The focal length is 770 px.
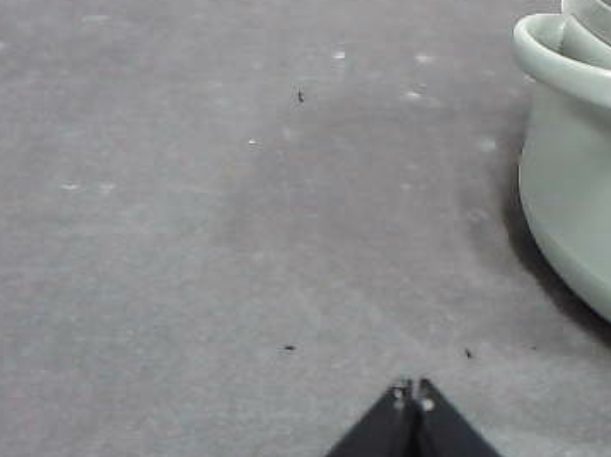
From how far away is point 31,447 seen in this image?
0.888 ft

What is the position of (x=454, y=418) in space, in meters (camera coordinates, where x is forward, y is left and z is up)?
(0.109, -0.021, -0.027)

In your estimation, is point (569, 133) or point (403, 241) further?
point (403, 241)

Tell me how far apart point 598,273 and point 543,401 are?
0.180 feet

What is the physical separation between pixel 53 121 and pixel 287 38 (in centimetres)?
20.6

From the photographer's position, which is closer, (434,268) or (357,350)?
(357,350)

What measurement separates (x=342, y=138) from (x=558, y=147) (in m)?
0.184

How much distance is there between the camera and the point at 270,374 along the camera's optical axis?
0.299 meters

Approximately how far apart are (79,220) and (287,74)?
0.700 ft

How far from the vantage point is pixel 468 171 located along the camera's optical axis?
43.5 cm

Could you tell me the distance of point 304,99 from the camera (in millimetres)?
510

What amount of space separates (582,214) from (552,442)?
89mm

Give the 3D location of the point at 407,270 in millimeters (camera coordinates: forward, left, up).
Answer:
(355, -47, -19)

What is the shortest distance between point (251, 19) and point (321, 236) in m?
0.319

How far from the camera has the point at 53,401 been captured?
0.288 metres

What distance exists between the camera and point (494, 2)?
706mm

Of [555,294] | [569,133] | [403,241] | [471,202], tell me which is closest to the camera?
[569,133]

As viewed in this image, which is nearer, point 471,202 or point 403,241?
point 403,241

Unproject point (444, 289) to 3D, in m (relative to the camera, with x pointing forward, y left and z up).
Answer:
(0.343, -0.062, -0.027)

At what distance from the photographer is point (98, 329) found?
31.9 centimetres

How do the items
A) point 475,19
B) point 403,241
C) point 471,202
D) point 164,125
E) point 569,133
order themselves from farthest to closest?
point 475,19 → point 164,125 → point 471,202 → point 403,241 → point 569,133

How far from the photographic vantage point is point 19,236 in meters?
0.373

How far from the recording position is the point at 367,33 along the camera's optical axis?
625 millimetres
